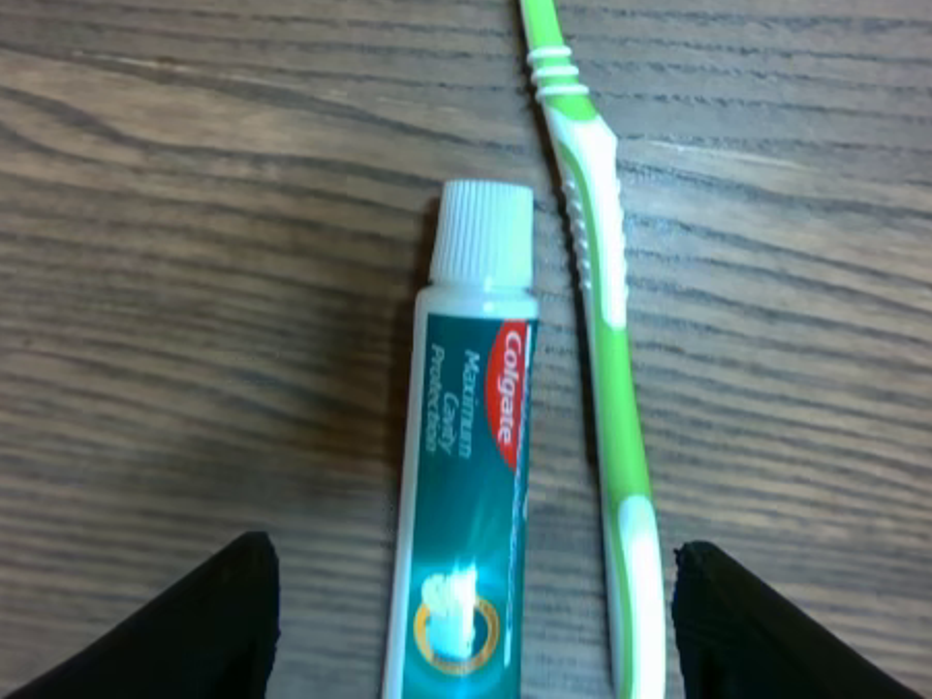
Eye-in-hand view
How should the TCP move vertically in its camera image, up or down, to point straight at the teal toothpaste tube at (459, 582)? down
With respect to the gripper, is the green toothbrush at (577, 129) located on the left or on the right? right
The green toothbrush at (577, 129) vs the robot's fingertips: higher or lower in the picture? higher
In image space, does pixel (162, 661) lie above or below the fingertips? below
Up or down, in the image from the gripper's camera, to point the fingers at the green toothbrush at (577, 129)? up
